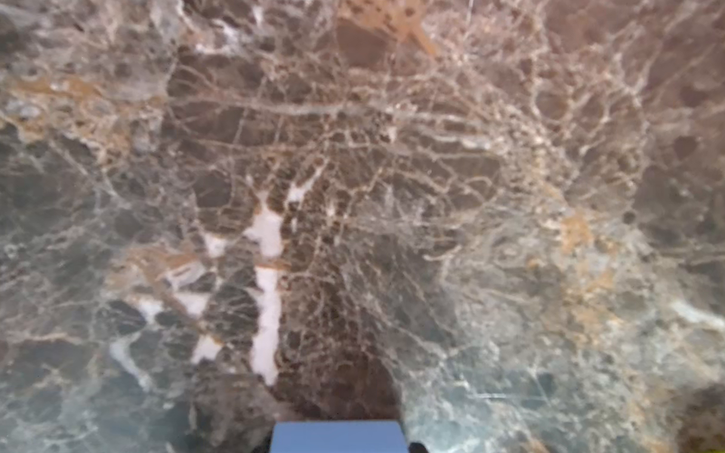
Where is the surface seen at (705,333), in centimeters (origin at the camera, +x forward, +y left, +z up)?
(10.8, -8.8, -2.6)

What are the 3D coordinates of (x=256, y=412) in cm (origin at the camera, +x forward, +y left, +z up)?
(9.4, 2.6, -4.2)

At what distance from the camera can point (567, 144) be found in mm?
100

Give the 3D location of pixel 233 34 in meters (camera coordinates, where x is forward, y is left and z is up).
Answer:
(0.089, 0.029, 0.040)

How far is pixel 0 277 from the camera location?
0.085m

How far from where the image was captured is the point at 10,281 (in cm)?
8.5

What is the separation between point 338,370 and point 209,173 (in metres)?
0.053

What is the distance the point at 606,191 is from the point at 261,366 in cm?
9.3

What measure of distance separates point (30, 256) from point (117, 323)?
0.023m

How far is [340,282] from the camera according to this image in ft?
0.312

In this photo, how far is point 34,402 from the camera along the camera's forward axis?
0.286ft

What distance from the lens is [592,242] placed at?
0.103 meters

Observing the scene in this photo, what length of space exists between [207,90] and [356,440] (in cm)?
8.0

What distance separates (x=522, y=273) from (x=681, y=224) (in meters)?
0.042

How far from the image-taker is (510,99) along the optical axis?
0.098 m

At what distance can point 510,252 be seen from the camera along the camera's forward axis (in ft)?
0.329

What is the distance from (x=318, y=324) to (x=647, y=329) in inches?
3.30

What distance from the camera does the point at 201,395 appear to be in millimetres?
92
